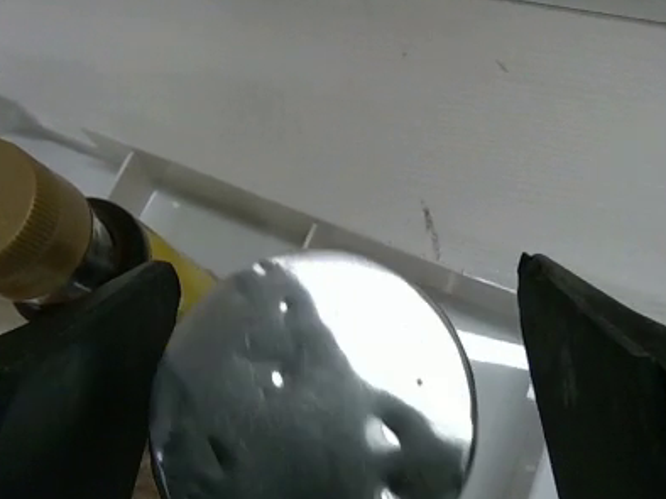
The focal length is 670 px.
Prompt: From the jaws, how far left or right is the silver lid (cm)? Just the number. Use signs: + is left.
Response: 0.5

